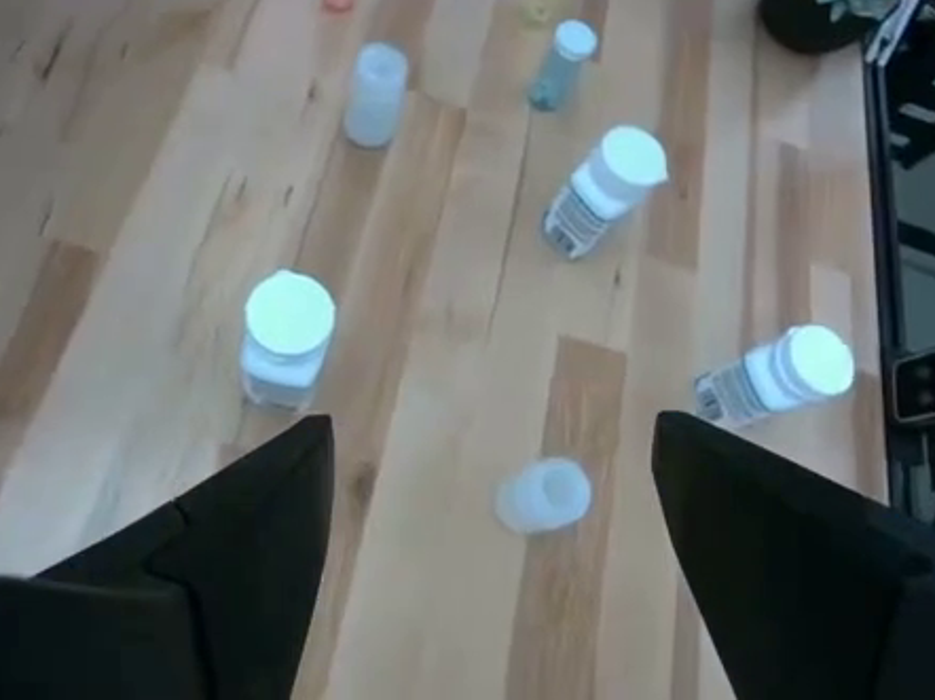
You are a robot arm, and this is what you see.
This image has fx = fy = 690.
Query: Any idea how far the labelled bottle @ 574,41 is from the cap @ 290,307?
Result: 265 millimeters.
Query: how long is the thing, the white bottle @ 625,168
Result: 87 millimeters.
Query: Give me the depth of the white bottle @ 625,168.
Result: 374 millimeters.
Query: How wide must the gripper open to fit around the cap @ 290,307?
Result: 38 millimeters.
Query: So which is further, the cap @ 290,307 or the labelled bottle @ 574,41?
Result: The labelled bottle.
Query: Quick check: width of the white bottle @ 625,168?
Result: 37 millimeters.
